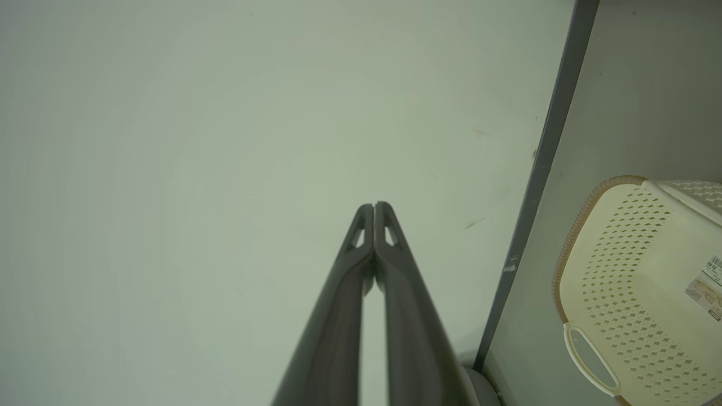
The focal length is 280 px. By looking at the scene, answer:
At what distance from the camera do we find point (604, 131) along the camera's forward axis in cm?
44.9

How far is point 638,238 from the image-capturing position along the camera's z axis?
40.2cm

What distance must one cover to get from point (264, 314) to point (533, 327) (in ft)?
2.307

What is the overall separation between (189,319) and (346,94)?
2.291 ft

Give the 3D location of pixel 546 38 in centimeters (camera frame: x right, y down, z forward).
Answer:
(32.6, -29.0, 48.1)

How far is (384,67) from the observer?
1.544 ft

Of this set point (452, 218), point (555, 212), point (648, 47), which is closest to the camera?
point (648, 47)

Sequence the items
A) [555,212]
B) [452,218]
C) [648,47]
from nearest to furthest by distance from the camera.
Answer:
[648,47], [555,212], [452,218]

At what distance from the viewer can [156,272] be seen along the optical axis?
624 millimetres

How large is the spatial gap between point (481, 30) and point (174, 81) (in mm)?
511

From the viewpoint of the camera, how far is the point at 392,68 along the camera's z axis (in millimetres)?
473

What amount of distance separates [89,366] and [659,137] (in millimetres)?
1329

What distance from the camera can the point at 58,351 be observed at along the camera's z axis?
26.65 inches

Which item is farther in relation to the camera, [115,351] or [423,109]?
[115,351]

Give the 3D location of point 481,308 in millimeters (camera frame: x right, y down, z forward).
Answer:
(375, 339, 867)

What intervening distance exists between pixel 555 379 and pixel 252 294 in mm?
759

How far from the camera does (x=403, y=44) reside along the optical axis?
1.488 ft

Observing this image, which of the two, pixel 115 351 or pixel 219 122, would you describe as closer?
pixel 219 122

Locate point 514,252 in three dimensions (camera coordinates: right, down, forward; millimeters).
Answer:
(418, 142, 758)

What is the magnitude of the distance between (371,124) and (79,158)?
1.754 ft

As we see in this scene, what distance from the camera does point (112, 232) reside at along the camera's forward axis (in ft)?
1.832

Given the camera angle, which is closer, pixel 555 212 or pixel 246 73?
pixel 246 73

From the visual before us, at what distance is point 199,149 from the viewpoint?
50.4cm
